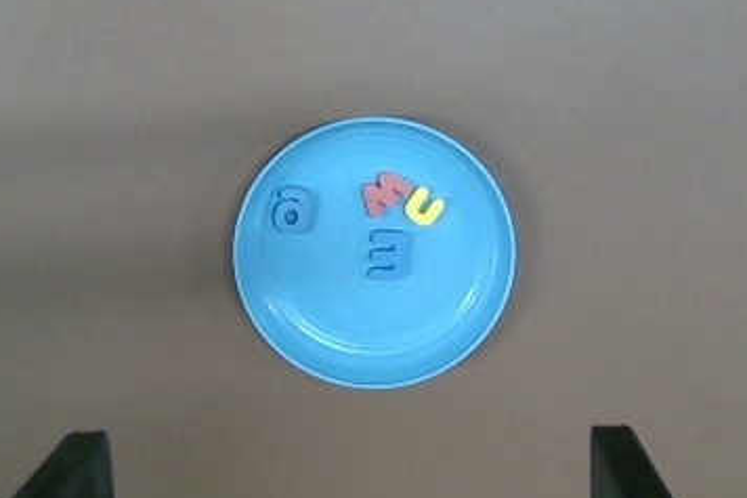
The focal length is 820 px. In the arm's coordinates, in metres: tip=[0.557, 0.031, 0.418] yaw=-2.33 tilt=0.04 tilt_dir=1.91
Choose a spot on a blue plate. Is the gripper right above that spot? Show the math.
Blue plate: pixel (372, 230)
Spot straight below the gripper: (397, 140)
Offset right in the image: about -0.019 m
Offset up in the image: about -0.065 m
Image right, in the arm's axes = (cos(yaw), sin(yaw)) = (cos(-2.33), sin(-2.33)) = (-0.688, -0.725)
Image up, in the arm's axes = (-sin(yaw), cos(yaw)) = (0.725, -0.688)
Move = offset right * image right + offset up * image up = -0.019 * (-0.688, -0.725) + (-0.065) * (0.725, -0.688) = (-0.034, 0.058) m
New position = tip + move = (0.557, 0.031) + (-0.034, 0.058) = (0.523, 0.089) m
Length of the move = sqrt((-0.034)^2 + 0.058^2) = 0.067 m
Lined up (within 0.02 m)? 0.067 >= 0.02, so no
